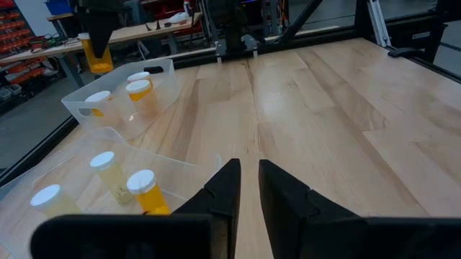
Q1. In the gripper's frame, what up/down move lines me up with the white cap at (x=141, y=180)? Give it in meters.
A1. down by 0.063 meters

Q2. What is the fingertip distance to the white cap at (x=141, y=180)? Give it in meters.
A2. approx. 0.149 meters

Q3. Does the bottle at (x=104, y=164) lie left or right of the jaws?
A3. left

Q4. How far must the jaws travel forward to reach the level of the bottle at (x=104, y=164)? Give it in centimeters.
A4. approx. 13.2 centimeters

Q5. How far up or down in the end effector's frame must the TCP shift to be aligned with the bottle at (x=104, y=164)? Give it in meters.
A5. down by 0.066 meters

